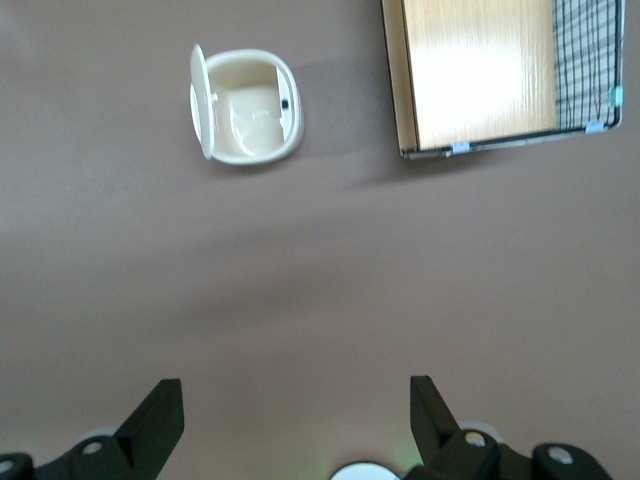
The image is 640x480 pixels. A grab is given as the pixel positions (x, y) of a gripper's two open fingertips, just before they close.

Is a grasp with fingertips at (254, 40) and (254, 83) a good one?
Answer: Yes

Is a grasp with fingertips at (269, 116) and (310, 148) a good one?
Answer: Yes

